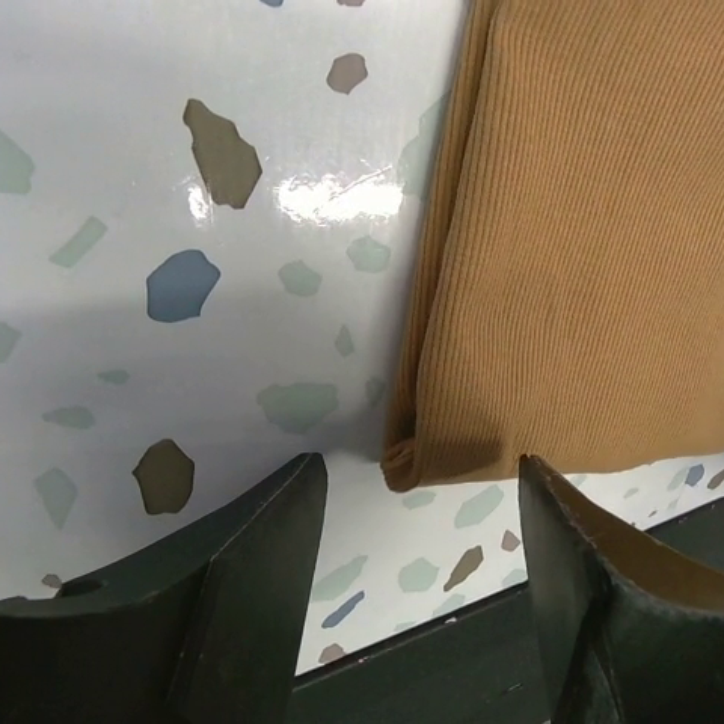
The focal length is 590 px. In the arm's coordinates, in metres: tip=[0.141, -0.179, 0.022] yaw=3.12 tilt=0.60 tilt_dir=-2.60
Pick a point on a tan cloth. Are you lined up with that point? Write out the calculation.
Tan cloth: pixel (668, 174)
Going straight down, the gripper lands at: (406, 449)
Error right in the image ≈ 0.079 m
Error up in the image ≈ 0.063 m
Image right, in the arm's axes = (cos(yaw), sin(yaw)) = (cos(3.12), sin(3.12)) = (-1.000, 0.022)
Image up, in the arm's axes = (-sin(yaw), cos(yaw)) = (-0.022, -1.000)
Move = error right * image right + error up * image up = 0.079 * (-1.000, 0.022) + 0.063 * (-0.022, -1.000) = (-0.080, -0.061) m
Target = tip + move = (0.141, -0.179) + (-0.080, -0.061) = (0.061, -0.240) m
Distance to move = sqrt((-0.080)^2 + (-0.061)^2) = 0.101 m
Lined up (within 0.02 m)? 0.101 >= 0.02, so no
